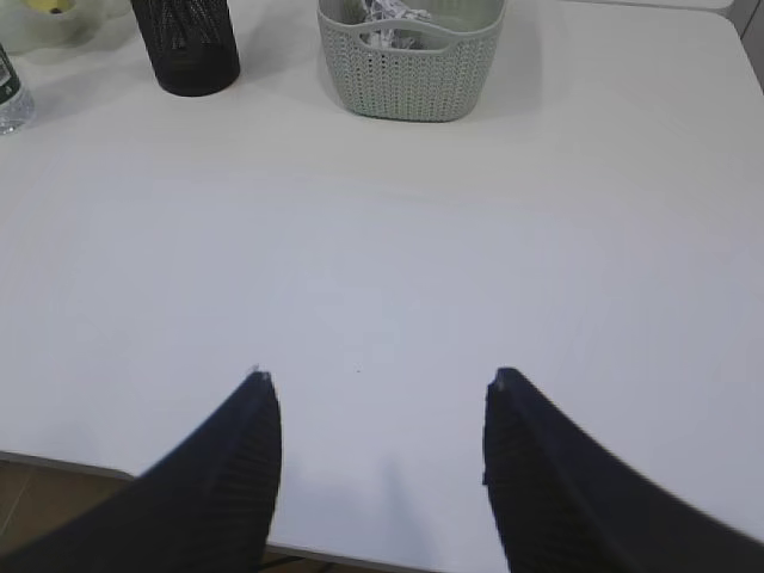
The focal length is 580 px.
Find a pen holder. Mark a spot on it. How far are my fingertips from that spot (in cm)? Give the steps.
Where the fingertips would meet: pixel (378, 387), depth ≈ 12.1 cm
Pen holder: pixel (185, 47), depth ≈ 50.8 cm
Ahead = object depth - fingertip depth = 50.8 - 12.1 = 38.7 cm
Right of the fingertips ≈ -17.0 cm
Down from the fingertips ≈ -21.3 cm
Straight-line distance = √(ahead² + right² + down²) = √(38.7² + (-17.0)² + (-21.3)²) = 47.3 cm
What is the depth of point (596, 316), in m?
0.391
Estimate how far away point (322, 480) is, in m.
0.325
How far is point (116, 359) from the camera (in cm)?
37.3
